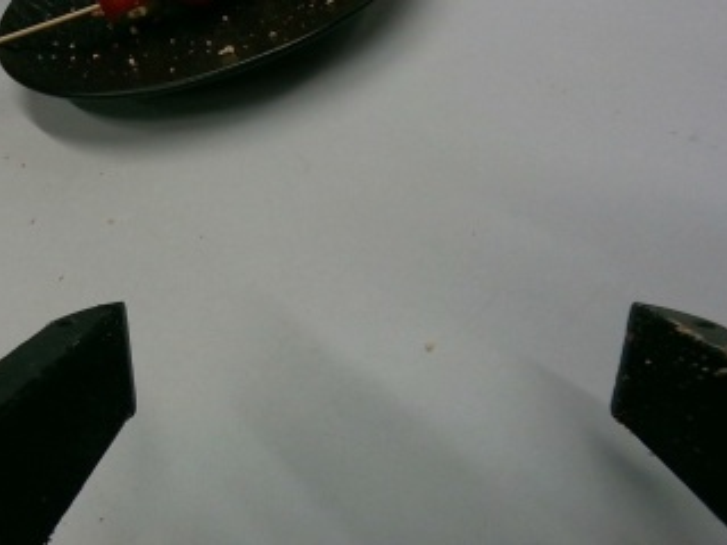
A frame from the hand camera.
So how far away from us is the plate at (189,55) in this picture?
19.8cm
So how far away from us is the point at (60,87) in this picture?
18.5cm
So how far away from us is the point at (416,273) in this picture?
13.9cm
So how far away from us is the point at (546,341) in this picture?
12.3cm
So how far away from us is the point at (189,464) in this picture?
11.6cm
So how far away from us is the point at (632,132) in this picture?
15.8cm
